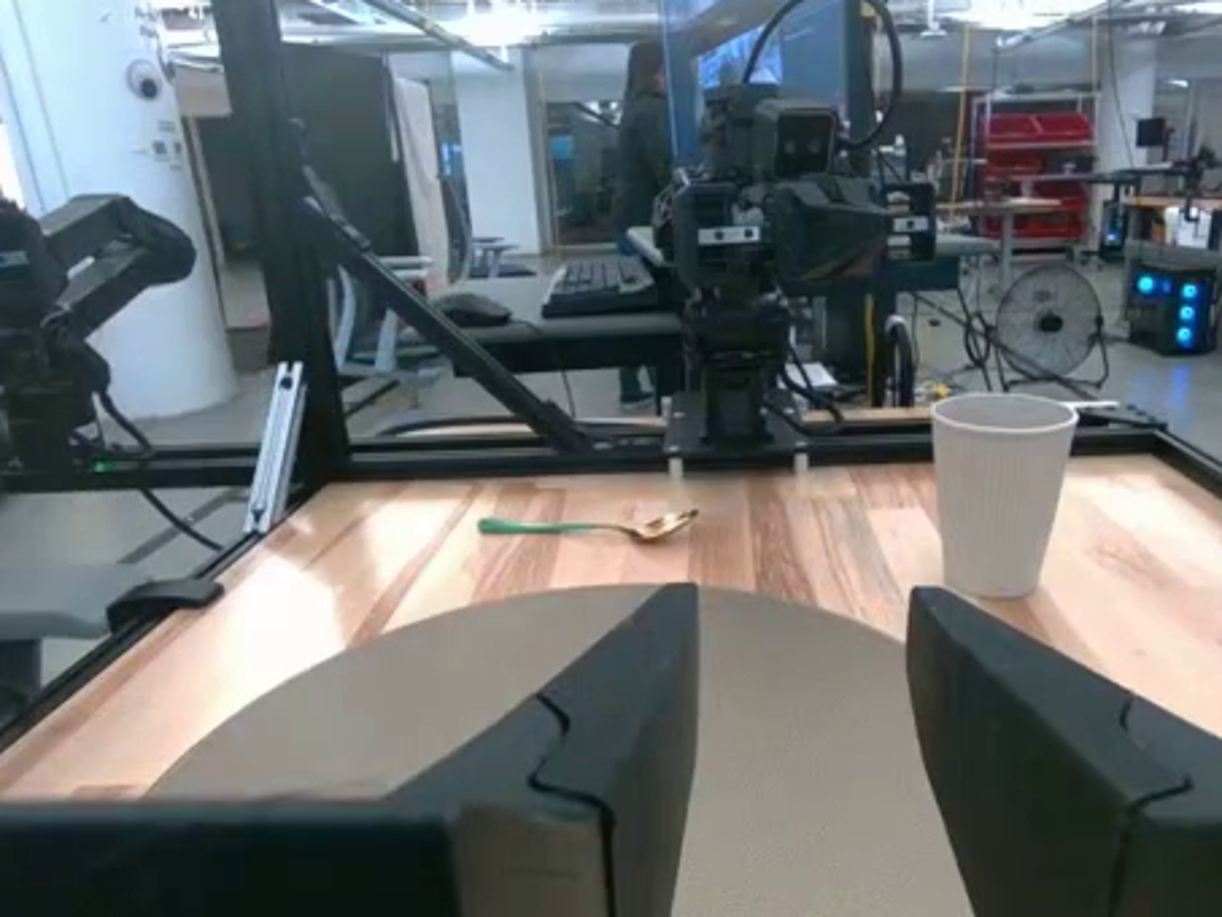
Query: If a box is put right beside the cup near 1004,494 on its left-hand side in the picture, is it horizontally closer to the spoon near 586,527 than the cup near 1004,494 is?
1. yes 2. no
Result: 1
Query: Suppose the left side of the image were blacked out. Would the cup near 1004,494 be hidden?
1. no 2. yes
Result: 1
